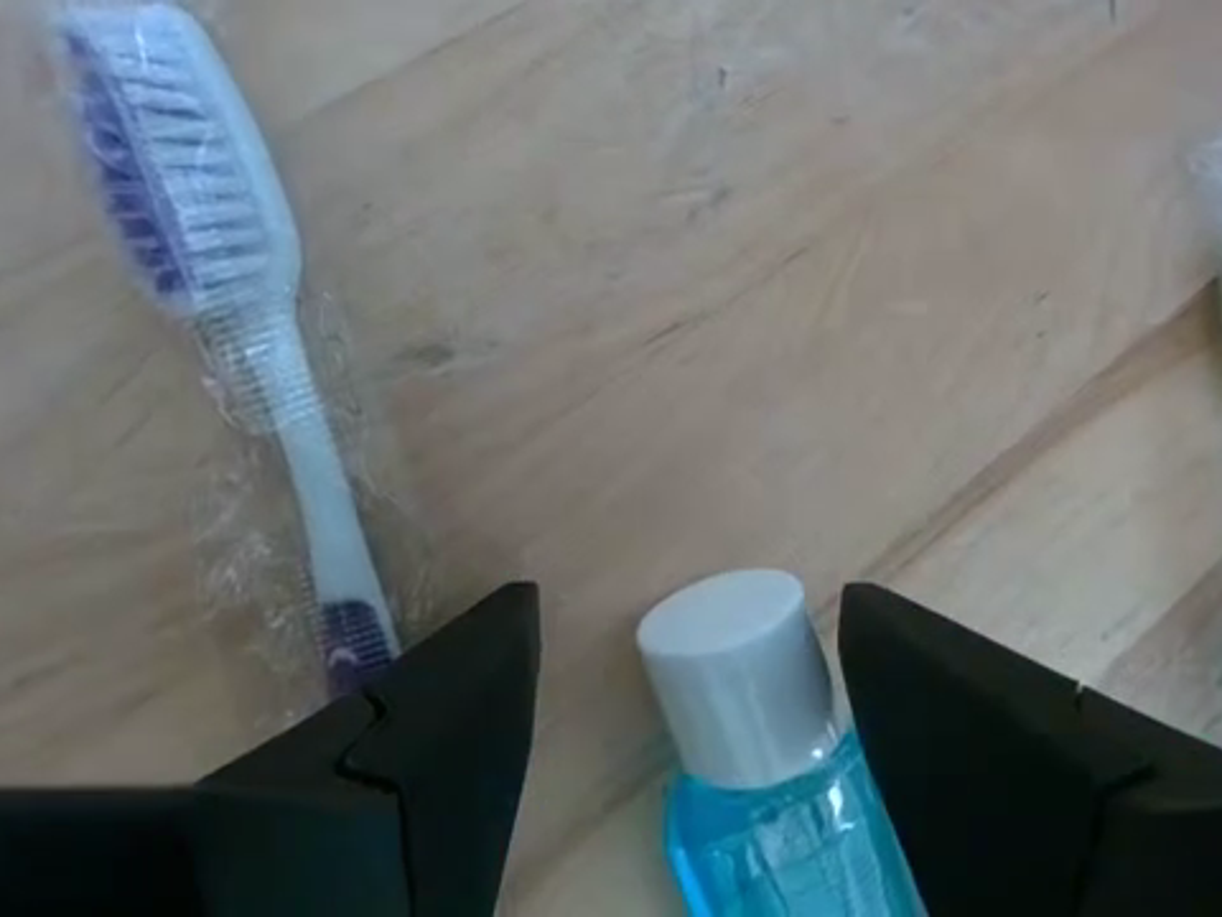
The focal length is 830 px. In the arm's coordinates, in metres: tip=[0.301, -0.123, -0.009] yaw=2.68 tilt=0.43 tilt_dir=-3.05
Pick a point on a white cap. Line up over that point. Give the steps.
White cap: at (767, 765)
Where the gripper would land: (683, 610)
Gap right in the picture ≈ 0.003 m
Gap up in the picture ≈ -0.015 m
Picture right, in the arm's axes = (cos(yaw), sin(yaw)) = (cos(2.68), sin(2.68)) = (-0.895, 0.445)
Picture up, in the arm's axes = (-sin(yaw), cos(yaw)) = (-0.445, -0.895)
Move = gap right · picture right + gap up · picture up = 0.003 · (-0.895, 0.445) + (-0.015) · (-0.445, -0.895) = (0.004, 0.015) m
Goal = tip + move = (0.301, -0.123) + (0.004, 0.015) = (0.305, -0.108) m
Length of the move = √(0.004² + 0.015²) = 0.016 m
Lined up to begin with (within 0.02 m)? 0.016 < 0.02, so yes
